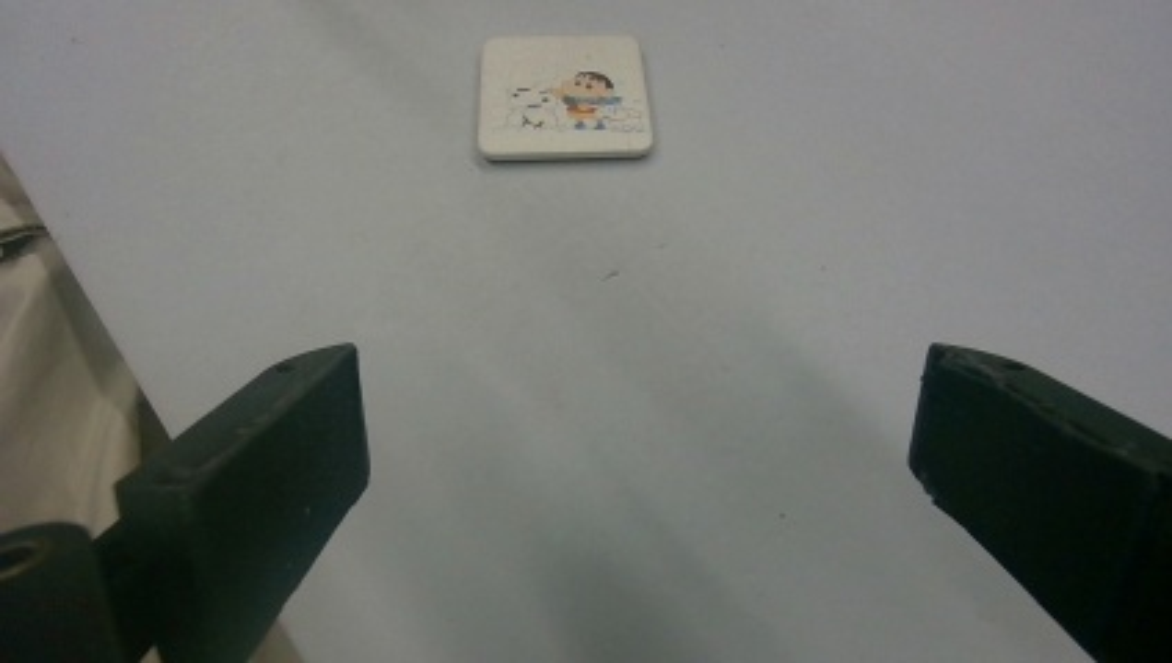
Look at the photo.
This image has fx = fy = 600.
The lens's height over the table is 15.3 cm.
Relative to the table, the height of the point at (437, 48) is 0.0 cm.
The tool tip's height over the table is 5.0 cm.
